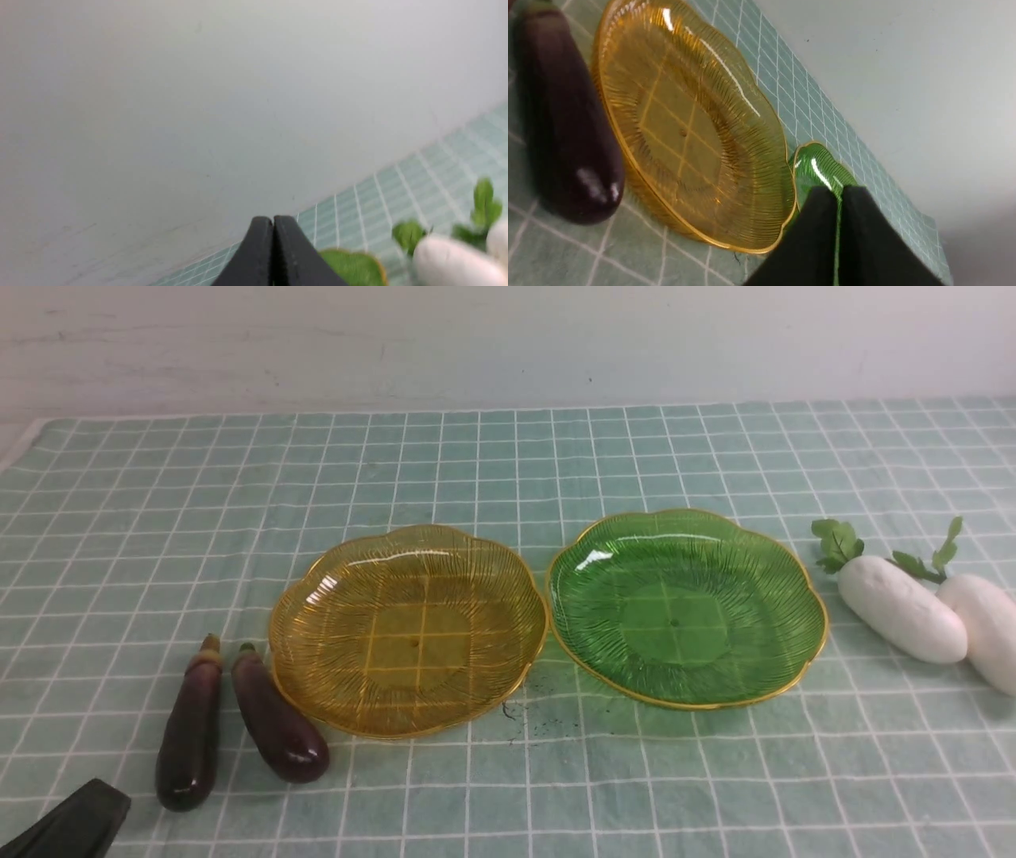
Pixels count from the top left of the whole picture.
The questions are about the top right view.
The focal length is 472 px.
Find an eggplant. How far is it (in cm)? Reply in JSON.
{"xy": [564, 118], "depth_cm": 26.4}
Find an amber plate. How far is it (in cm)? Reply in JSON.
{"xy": [693, 118], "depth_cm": 44.9}
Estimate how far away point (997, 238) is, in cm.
122.4
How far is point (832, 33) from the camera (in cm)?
82.4
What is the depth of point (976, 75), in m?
0.89
